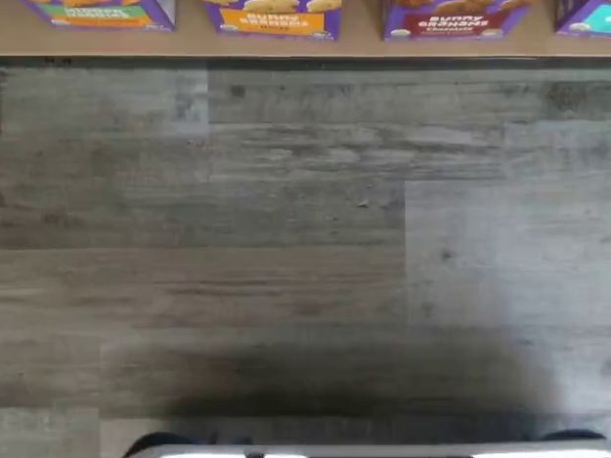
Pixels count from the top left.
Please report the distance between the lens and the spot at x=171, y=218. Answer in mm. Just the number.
750
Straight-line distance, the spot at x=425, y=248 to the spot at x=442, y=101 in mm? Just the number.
188
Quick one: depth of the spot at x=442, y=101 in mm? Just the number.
747
